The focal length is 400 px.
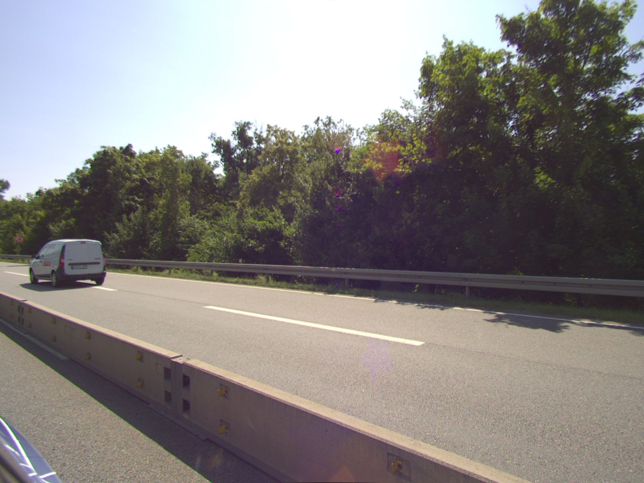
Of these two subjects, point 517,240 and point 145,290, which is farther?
point 145,290

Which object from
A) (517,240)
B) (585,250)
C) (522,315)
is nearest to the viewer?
(522,315)

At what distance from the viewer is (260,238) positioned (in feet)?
69.6

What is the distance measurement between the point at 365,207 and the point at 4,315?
36.7 ft

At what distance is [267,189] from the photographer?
967 inches

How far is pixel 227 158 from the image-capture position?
39252 millimetres

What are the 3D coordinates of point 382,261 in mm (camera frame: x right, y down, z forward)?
(2095, 667, 13911)

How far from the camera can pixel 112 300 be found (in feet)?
39.0

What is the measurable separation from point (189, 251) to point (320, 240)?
504 inches

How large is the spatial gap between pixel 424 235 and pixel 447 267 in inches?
58.5

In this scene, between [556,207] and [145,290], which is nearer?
[556,207]

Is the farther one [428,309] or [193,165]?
[193,165]

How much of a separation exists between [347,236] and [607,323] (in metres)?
8.99

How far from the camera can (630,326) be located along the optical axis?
22.9 ft

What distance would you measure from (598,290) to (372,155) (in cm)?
840

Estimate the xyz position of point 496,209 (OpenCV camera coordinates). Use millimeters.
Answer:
(5494, -996, 12511)

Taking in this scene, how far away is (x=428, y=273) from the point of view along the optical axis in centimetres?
1302

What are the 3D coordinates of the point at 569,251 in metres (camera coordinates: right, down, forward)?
(6.16, 0.24, 9.81)

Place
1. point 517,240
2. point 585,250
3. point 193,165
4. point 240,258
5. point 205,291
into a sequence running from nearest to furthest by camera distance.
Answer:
point 585,250 → point 517,240 → point 205,291 → point 240,258 → point 193,165

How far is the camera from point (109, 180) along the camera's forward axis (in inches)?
1511

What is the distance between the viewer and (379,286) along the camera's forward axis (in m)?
13.7

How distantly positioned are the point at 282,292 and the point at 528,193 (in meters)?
7.95

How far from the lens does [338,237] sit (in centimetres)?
1514
